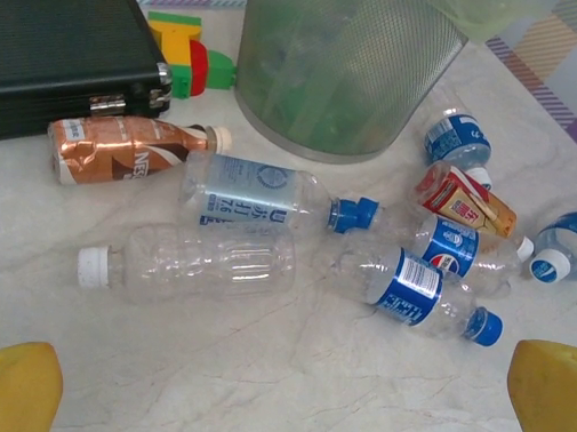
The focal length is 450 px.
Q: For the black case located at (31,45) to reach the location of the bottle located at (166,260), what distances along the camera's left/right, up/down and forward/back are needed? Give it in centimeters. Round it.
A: 14 to the right / 19 down / 8 back
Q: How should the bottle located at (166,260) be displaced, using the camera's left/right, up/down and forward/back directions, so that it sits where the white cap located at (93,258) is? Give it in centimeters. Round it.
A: 5 to the left / 0 up / 1 back
